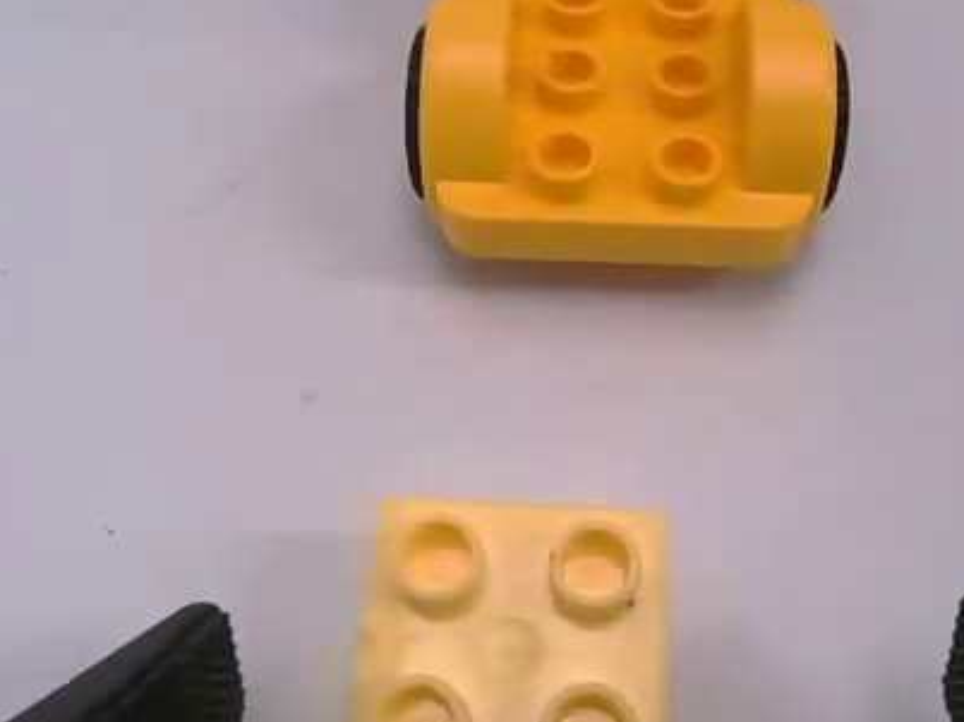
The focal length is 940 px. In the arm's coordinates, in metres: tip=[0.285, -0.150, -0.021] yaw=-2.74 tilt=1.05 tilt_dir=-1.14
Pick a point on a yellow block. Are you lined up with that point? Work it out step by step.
Yellow block: at (504, 706)
Spot straight below the gripper: (593, 648)
Error right in the image ≈ -0.009 m
Error up in the image ≈ -0.006 m
Image right, in the arm's axes = (cos(yaw), sin(yaw)) = (cos(-2.74), sin(-2.74)) = (-0.920, -0.391)
Image up, in the arm's axes = (-sin(yaw), cos(yaw)) = (0.391, -0.920)
Move = error right × image right + error up × image up = -0.009 × (-0.920, -0.391) + (-0.006) × (0.391, -0.920) = (0.006, 0.009) m
New position = tip + move = (0.285, -0.150) + (0.006, 0.009) = (0.291, -0.141) m
Distance to move = √(0.006² + 0.009²) = 0.011 m
Lined up (within 0.02 m)? 0.011 < 0.02, so yes
